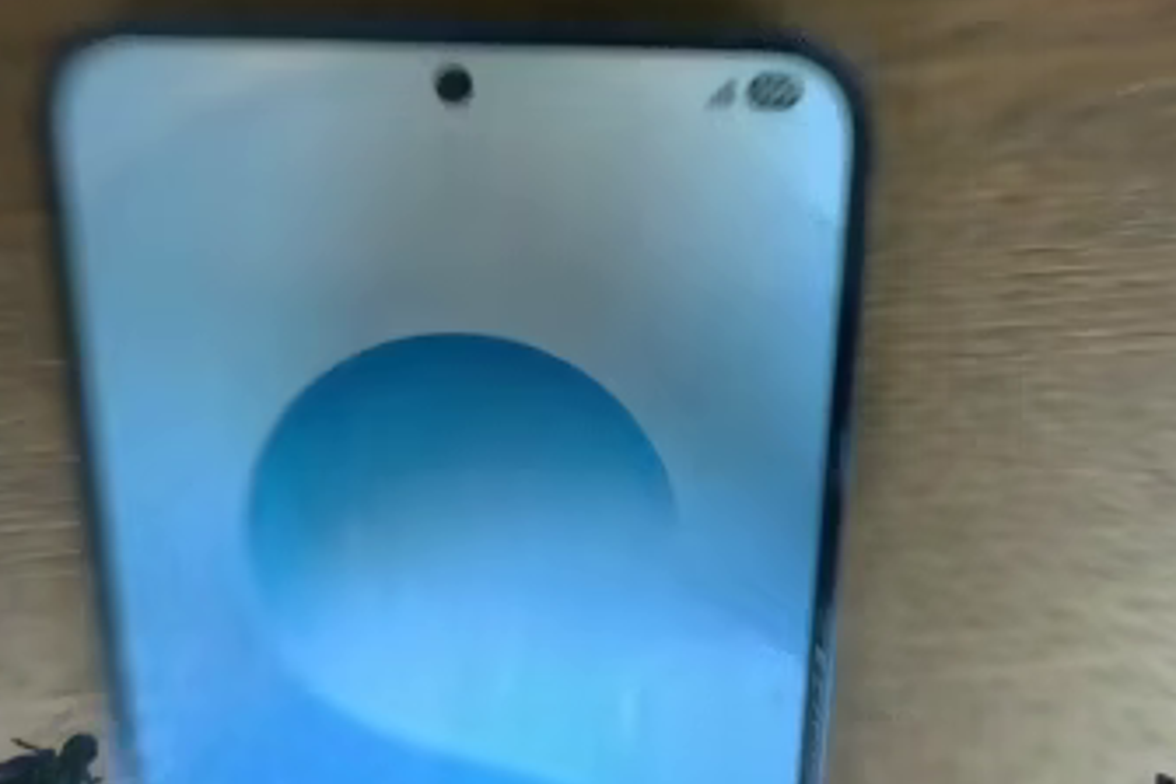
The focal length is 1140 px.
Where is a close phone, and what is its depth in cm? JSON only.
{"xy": [456, 253], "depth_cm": 10.9}
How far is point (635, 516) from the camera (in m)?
0.12
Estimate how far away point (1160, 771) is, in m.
0.14
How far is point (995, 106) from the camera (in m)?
0.11
